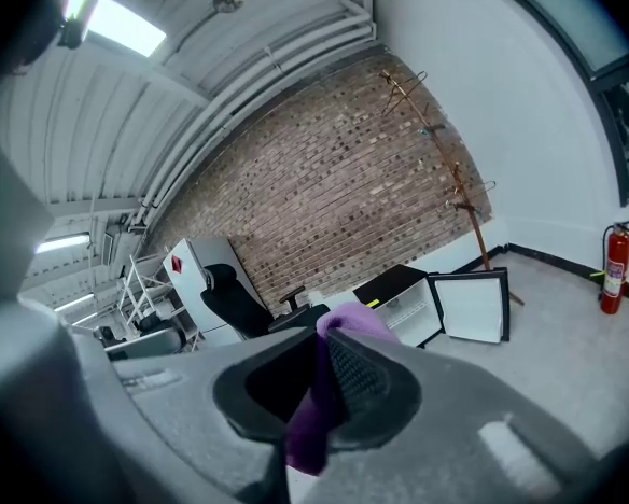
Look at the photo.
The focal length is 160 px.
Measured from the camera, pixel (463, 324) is 67 centimeters away.
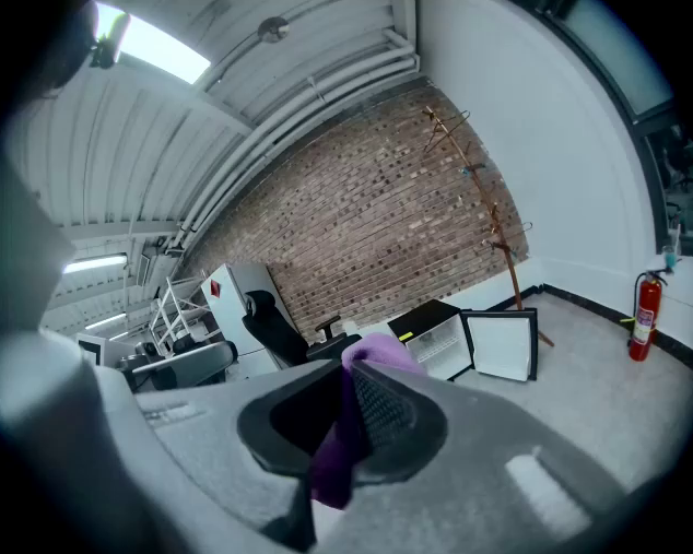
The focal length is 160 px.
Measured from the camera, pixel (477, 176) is 71 centimeters away.
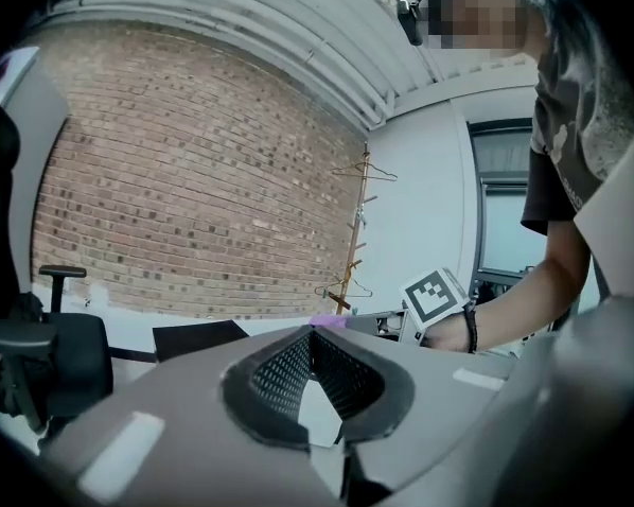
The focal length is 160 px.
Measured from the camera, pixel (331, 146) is 138 centimeters away.
